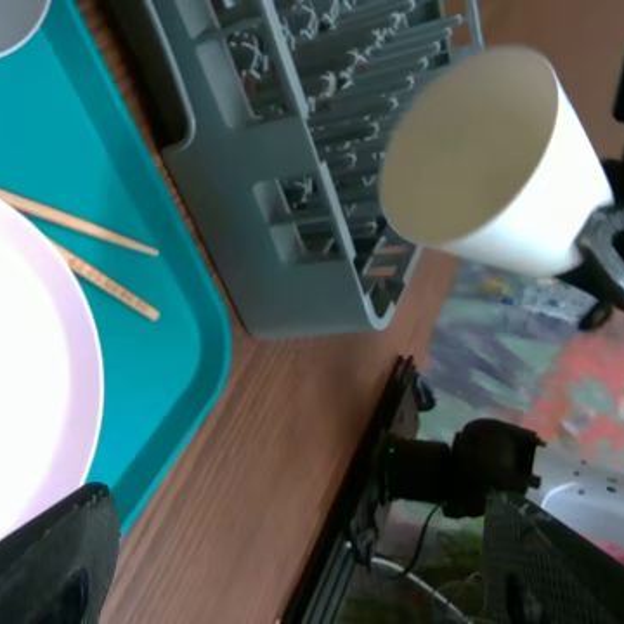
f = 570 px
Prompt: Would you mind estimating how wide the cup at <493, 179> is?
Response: roughly 9.1 cm

